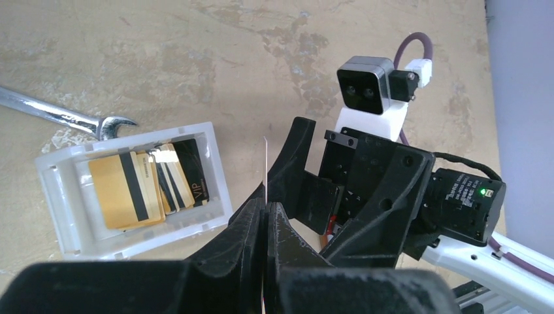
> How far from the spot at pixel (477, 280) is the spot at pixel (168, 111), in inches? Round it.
16 in
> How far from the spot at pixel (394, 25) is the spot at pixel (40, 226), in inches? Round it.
26 in
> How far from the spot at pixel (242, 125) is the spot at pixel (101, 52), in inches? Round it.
8 in
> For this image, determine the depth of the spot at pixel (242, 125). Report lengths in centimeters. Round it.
42 cm
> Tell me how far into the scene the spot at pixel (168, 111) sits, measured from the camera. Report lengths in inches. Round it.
15 in
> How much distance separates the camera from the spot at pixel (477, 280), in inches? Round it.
11 in
